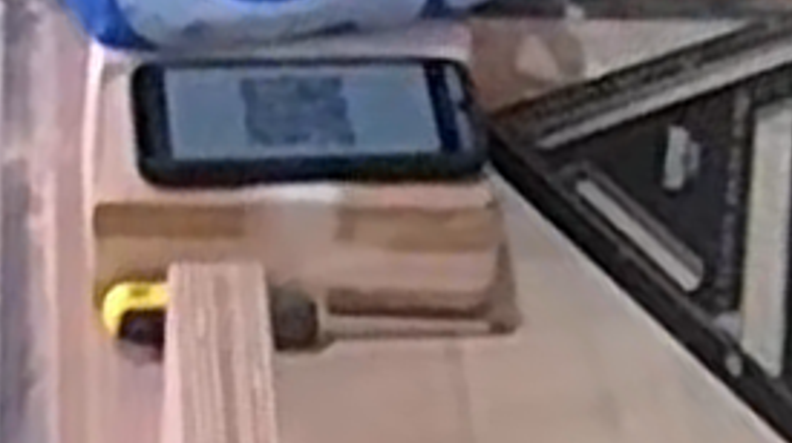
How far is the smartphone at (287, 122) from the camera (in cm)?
112.3
